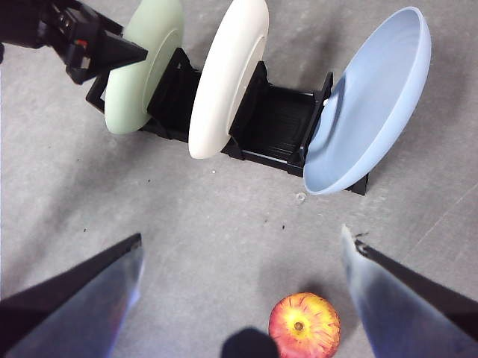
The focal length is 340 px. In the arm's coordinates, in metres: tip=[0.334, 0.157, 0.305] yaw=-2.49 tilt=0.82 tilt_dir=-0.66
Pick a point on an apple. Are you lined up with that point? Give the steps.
Apple: at (305, 325)
Where the gripper would land, going straight down: (303, 295)
Offset right in the picture ≈ 0.001 m
Offset up in the picture ≈ -0.028 m
Picture right, in the arm's axes = (cos(yaw), sin(yaw)) = (cos(-2.49), sin(-2.49)) = (-0.795, -0.606)
Picture up, in the arm's axes = (-sin(yaw), cos(yaw)) = (0.606, -0.795)
Move = offset right · picture right + offset up · picture up = 0.001 · (-0.795, -0.606) + (-0.028) · (0.606, -0.795) = (-0.018, 0.022) m
Goal = tip + move = (0.334, 0.157) + (-0.018, 0.022) = (0.316, 0.179) m
Length of the move = √((-0.018)² + 0.022²) = 0.028 m
Lined up (within 0.02 m)? 0.028 ≥ 0.02, so no
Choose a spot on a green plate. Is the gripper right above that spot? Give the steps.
Green plate: at (143, 67)
Where the gripper would land, going straight down: (303, 295)
Offset right in the picture ≈ -0.162 m
Offset up in the picture ≈ 0.248 m
Picture right, in the arm's axes = (cos(yaw), sin(yaw)) = (cos(-2.49), sin(-2.49)) = (-0.795, -0.606)
Picture up, in the arm's axes = (-sin(yaw), cos(yaw)) = (0.606, -0.795)
Move = offset right · picture right + offset up · picture up = -0.162 · (-0.795, -0.606) + 0.248 · (0.606, -0.795) = (0.279, -0.099) m
Goal = tip + move = (0.334, 0.157) + (0.279, -0.099) = (0.613, 0.058) m
Length of the move = √(0.279² + (-0.099)²) = 0.296 m
Lined up (within 0.02 m)? 0.296 ≥ 0.02, so no
